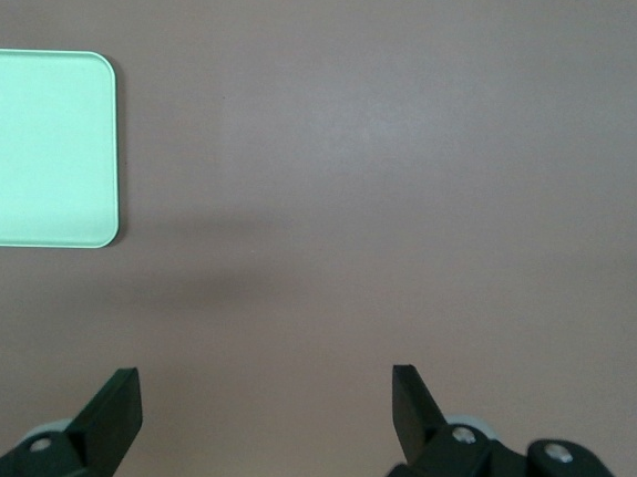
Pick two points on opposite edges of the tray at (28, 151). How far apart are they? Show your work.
Actual size: about 26.4 cm
Opposite edges: (28, 51), (28, 245)
Apparent size = 245 - 51 = 194 px
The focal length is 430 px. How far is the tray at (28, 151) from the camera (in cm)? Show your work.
Depth = focal length * actual size / apparent size = 430 * 26.4 / 194 = 58.5 cm
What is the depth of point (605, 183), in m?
0.604
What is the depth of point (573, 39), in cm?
57.9
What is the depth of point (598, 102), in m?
0.590
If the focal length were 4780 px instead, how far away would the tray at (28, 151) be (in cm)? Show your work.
Depth = focal length * actual size / apparent size = 4780 * 26.4 / 194 = 650.5 cm
